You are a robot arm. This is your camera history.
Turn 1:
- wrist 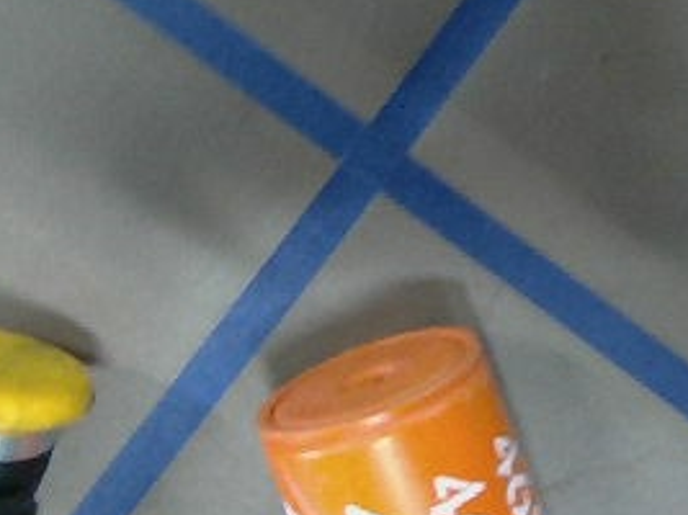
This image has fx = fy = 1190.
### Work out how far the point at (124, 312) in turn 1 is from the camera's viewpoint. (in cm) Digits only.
25.9

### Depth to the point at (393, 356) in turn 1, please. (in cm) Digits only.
24.6

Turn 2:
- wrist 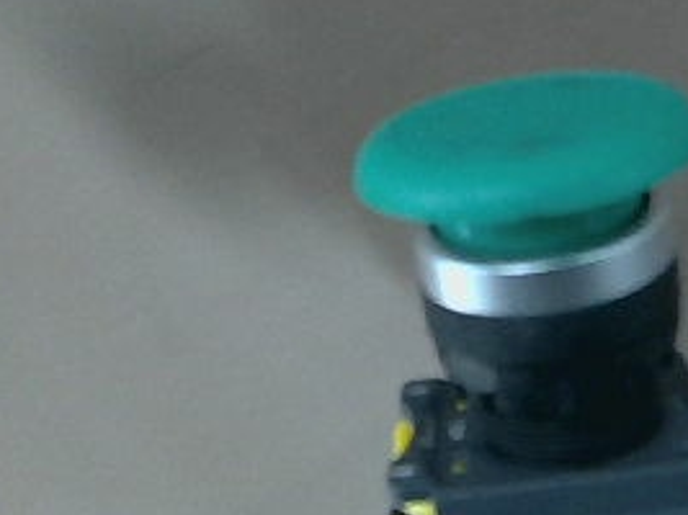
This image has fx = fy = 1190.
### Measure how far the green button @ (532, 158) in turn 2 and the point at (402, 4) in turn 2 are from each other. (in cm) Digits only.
8.3

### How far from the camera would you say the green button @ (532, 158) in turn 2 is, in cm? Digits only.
14.1

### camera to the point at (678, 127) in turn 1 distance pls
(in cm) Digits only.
24.5

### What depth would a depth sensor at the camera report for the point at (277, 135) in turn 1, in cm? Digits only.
24.9

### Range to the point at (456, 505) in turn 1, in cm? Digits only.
22.1

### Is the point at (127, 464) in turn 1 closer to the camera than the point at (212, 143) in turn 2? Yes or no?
No.

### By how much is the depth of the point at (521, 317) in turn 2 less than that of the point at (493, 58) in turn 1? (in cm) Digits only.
9.9

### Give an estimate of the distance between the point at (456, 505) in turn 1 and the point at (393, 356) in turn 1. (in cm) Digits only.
3.7

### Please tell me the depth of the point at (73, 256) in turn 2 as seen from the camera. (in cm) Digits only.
23.6

